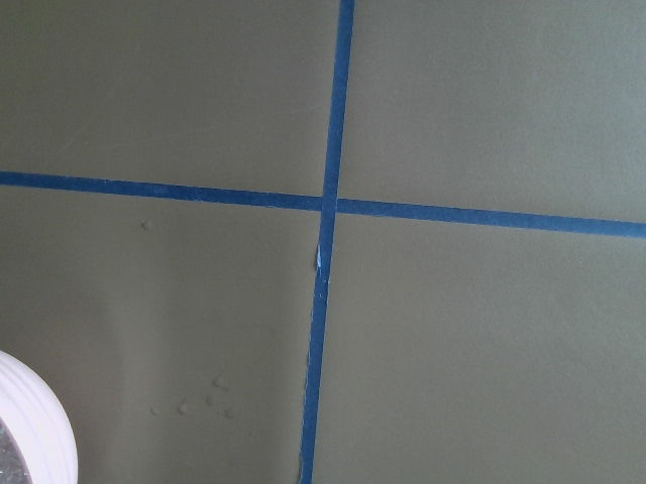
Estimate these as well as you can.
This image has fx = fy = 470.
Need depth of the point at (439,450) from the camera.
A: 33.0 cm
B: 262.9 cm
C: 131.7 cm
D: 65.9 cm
A
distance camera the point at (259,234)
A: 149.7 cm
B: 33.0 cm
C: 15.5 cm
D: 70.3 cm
B
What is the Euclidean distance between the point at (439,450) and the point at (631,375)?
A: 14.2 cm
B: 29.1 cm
A
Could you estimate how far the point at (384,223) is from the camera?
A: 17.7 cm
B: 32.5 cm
B
